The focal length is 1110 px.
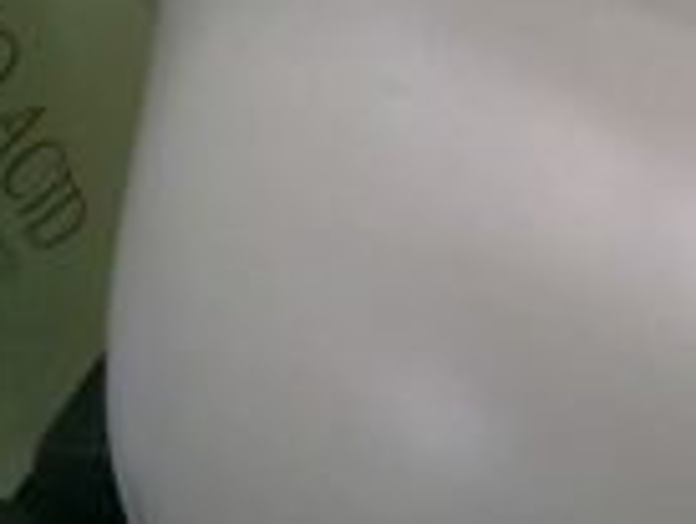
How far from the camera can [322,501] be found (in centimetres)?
6.0

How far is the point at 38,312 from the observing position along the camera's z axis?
0.141 meters

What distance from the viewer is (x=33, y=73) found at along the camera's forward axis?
0.118m

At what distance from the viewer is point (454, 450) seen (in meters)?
0.057

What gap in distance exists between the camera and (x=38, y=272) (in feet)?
0.446
